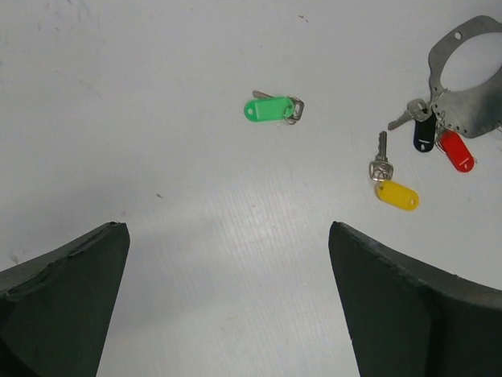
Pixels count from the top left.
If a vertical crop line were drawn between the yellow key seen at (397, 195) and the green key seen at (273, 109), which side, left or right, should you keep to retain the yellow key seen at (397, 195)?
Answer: Right.
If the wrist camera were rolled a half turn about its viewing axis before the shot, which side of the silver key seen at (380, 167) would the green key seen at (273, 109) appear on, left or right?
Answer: Right.
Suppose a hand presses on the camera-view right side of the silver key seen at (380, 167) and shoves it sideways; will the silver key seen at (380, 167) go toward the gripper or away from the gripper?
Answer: Toward the gripper.
